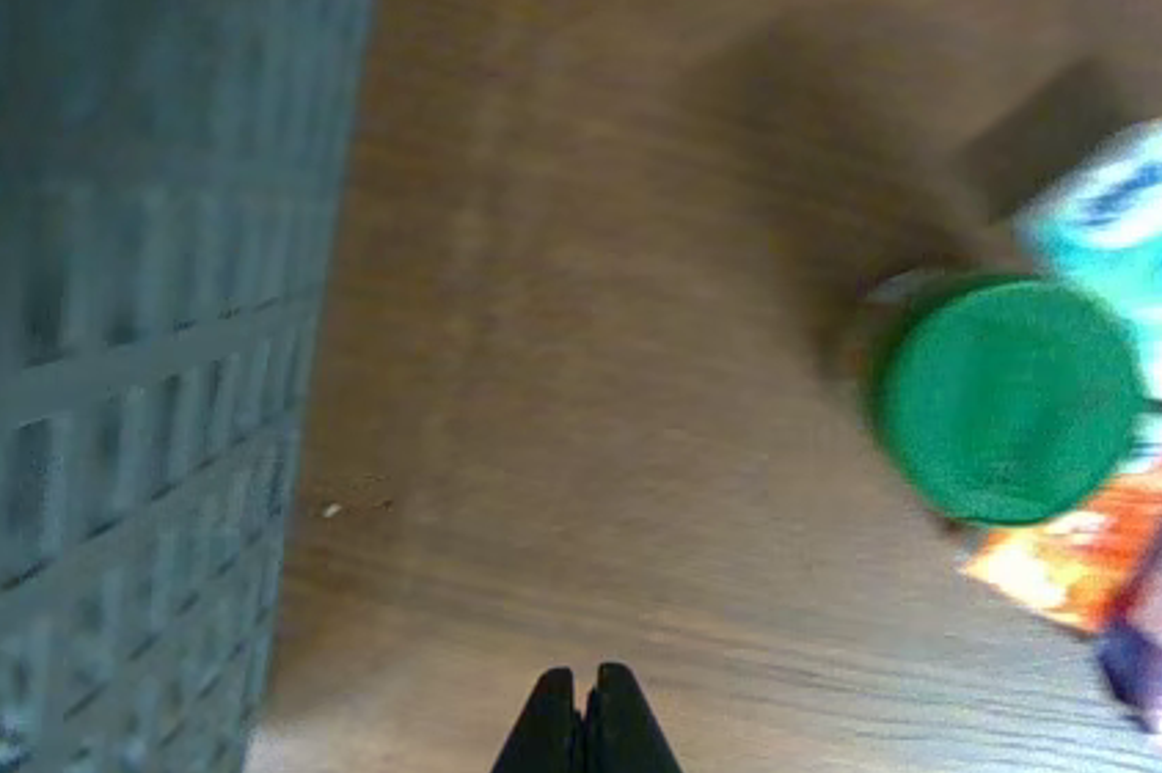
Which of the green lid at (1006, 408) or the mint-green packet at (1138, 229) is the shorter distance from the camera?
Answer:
green lid
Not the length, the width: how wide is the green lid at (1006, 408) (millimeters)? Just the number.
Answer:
65
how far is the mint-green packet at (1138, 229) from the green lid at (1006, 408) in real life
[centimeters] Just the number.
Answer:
8.9
